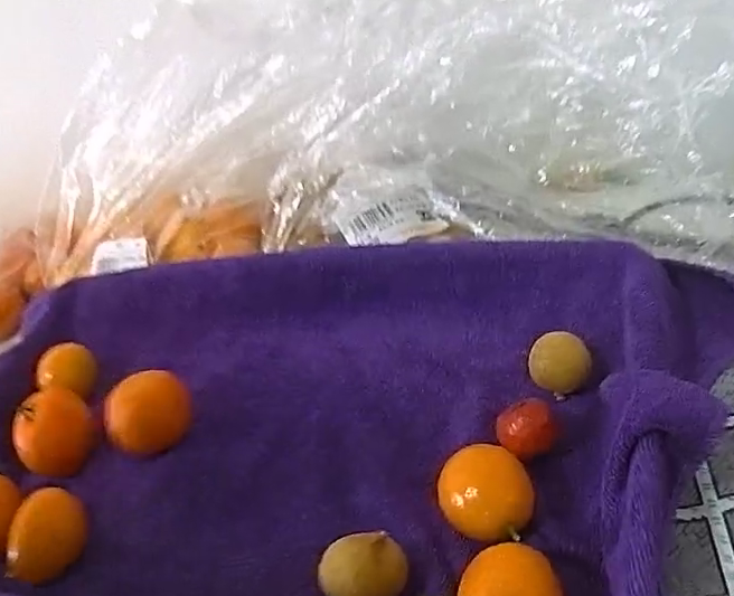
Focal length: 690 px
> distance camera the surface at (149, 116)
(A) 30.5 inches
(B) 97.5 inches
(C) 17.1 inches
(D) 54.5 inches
C
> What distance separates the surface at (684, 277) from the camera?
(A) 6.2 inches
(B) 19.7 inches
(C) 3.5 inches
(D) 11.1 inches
D
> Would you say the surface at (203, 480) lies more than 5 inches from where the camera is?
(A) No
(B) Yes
B
